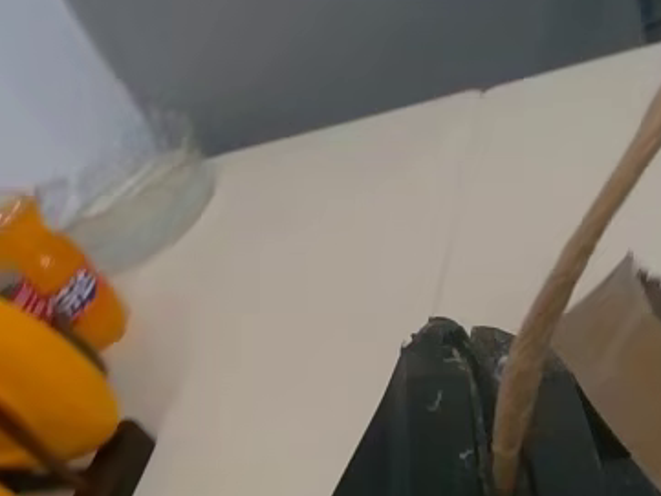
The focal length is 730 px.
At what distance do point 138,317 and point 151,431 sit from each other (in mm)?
131

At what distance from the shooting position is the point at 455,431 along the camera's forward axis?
6.6 centimetres

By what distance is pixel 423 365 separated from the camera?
0.076m

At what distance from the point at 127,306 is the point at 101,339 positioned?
0.050 metres

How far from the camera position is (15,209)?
0.479 m

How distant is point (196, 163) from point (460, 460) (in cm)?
64.4

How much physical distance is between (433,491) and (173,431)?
1.310 feet

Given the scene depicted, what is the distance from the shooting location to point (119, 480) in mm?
398

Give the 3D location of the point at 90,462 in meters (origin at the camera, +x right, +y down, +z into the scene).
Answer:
(-0.133, 0.121, 0.414)

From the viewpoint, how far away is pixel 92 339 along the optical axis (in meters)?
0.519

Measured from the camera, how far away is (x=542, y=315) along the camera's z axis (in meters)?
0.069

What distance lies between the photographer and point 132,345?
528 millimetres

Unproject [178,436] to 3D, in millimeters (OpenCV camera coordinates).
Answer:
(-88, 111, 430)

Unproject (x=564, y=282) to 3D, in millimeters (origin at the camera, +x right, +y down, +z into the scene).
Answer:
(23, 3, 70)

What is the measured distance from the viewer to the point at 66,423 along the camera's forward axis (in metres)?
0.386

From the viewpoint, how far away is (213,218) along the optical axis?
0.633 m
